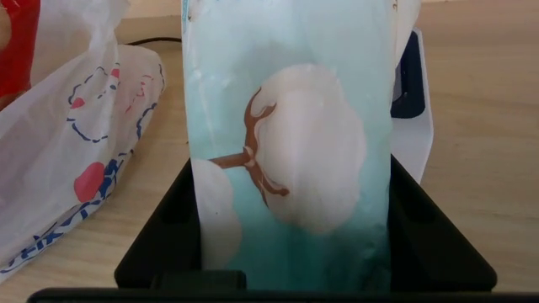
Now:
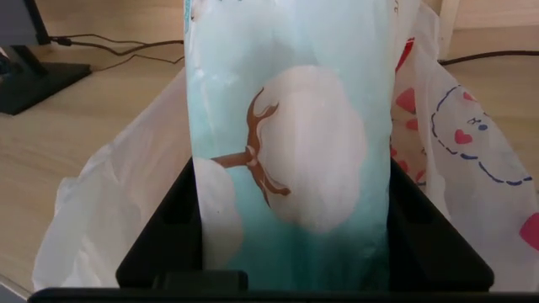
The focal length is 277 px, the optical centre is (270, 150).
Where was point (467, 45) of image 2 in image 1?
hidden
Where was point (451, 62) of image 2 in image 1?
hidden
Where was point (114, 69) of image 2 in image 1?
out of view
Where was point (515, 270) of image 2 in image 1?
[38, 199]
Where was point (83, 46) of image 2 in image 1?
out of view
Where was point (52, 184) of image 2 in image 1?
out of view
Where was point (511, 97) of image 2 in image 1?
hidden
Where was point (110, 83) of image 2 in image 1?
out of view
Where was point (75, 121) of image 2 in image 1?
out of view
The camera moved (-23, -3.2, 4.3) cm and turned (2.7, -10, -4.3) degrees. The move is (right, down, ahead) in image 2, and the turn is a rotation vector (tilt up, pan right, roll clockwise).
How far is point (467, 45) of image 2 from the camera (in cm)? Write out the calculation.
Match in image 1: hidden, so can't triangulate
Depth by eye ≈ 39.5 cm
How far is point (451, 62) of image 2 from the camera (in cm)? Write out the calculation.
Match in image 1: hidden, so can't triangulate
Depth by eye ≈ 37.5 cm
